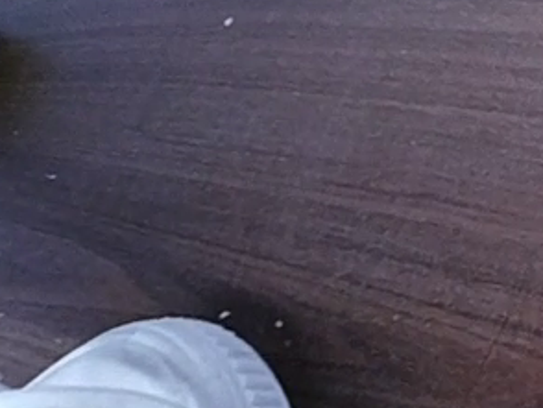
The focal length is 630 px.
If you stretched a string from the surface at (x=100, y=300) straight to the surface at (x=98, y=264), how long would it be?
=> about 1.6 cm
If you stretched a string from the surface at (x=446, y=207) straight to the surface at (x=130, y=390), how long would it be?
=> about 11.7 cm
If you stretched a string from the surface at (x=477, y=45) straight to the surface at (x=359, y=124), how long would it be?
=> about 5.8 cm
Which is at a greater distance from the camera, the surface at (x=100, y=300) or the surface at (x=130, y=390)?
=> the surface at (x=100, y=300)
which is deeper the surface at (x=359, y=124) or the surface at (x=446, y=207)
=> the surface at (x=359, y=124)
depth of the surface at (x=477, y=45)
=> about 23.3 cm
